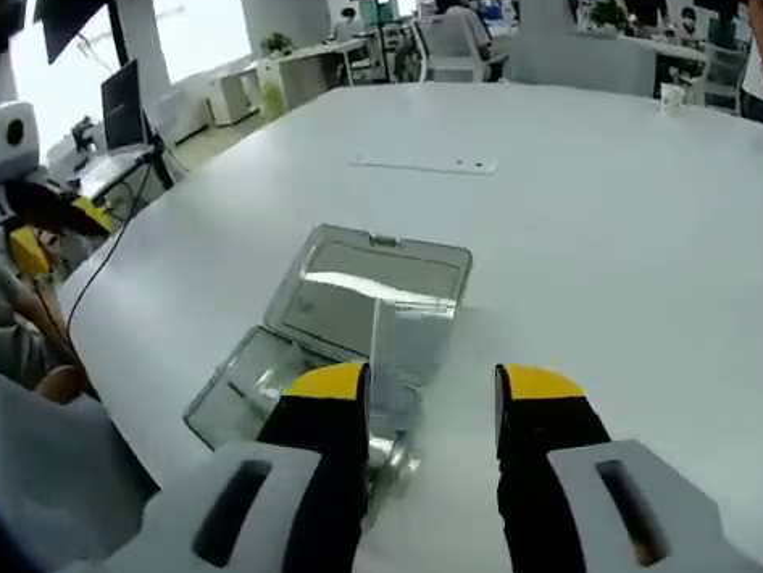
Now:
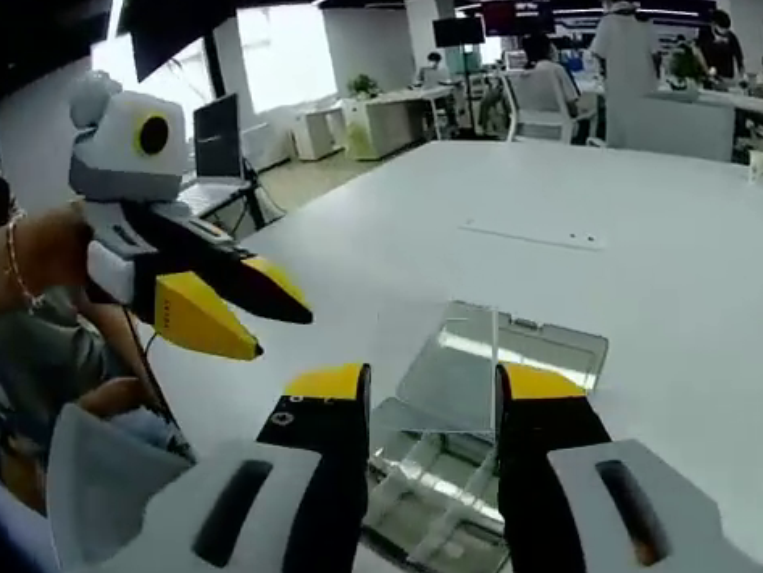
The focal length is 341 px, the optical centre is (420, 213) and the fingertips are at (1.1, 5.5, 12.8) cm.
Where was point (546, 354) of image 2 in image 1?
[409, 274]
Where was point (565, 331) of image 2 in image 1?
[424, 245]
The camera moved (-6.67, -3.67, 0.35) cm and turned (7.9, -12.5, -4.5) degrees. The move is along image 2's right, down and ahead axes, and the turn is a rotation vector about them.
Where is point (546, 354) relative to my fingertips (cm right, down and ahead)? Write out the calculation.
Match in image 1: (409, 274)
Lens distortion: too large to triangulate
Estimated depth ≈ 26.6 cm
Right of the camera ≈ 11.0 cm
Down from the camera ≈ 12.4 cm
From the fingertips = (right, down, depth) − fingertips = (11.0, 12.4, 26.6) − (1.1, 5.5, 12.8) = (9.9, 6.9, 13.8) cm
If I closed now, would that point be between the fingertips? no
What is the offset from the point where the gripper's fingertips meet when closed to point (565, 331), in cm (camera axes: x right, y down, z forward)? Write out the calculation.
Match in image 1: (424, 245)
Lens distortion: too large to triangulate
Estimated depth ≈ 27.6 cm
Right of the camera ≈ 13.2 cm
Down from the camera ≈ 10.7 cm
From the fingertips = (right, down, depth) − fingertips = (13.2, 10.7, 27.6) − (1.1, 5.5, 12.8) = (12.1, 5.2, 14.8) cm
If I closed now, would that point be between the fingertips? no
